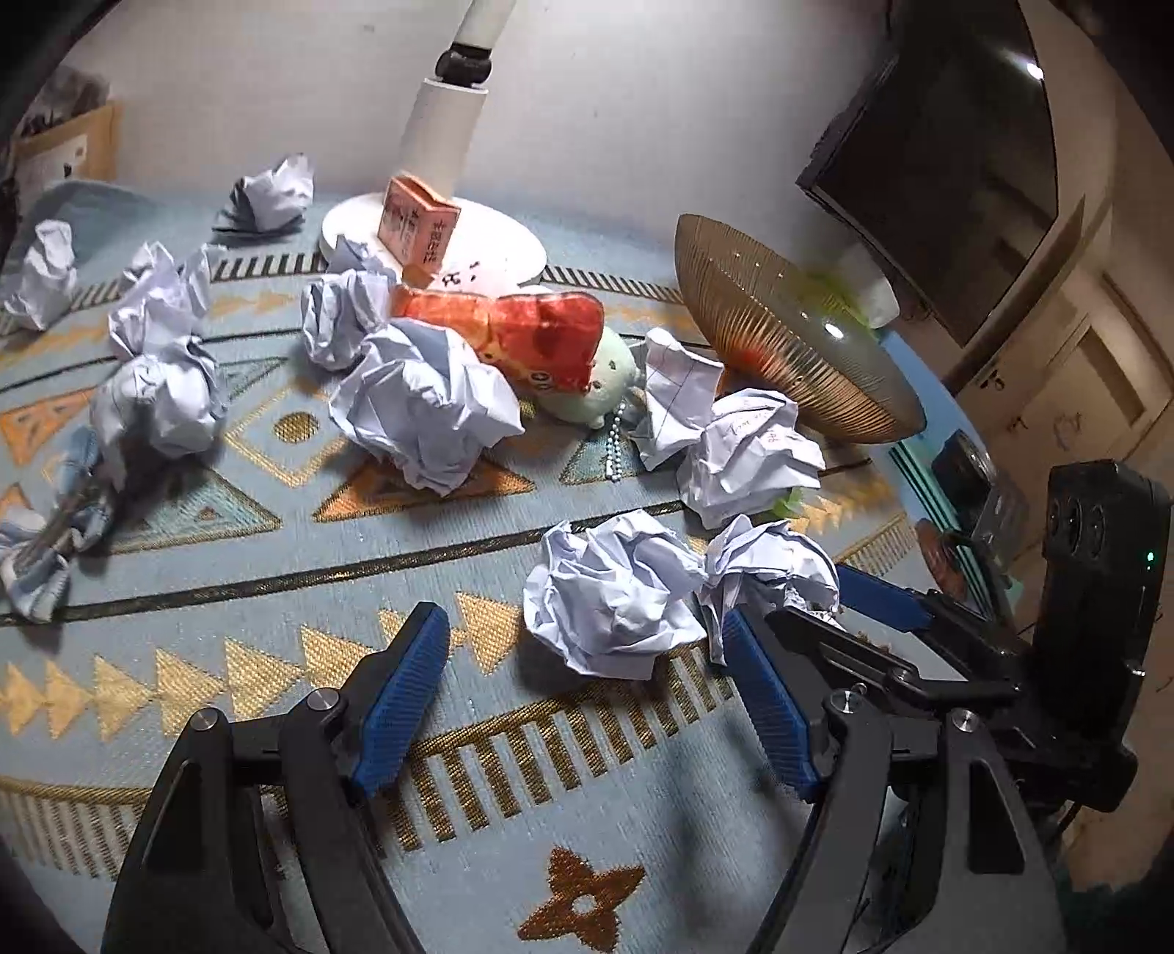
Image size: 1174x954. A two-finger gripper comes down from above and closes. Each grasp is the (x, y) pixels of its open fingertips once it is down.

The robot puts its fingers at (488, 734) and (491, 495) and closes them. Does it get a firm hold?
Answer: No

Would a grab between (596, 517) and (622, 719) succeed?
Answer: Yes

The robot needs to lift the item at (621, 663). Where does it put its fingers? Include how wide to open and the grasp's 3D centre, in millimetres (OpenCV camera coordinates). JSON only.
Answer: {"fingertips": [[522, 517], [678, 696]], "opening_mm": 80, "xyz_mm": [6, 38, 143]}

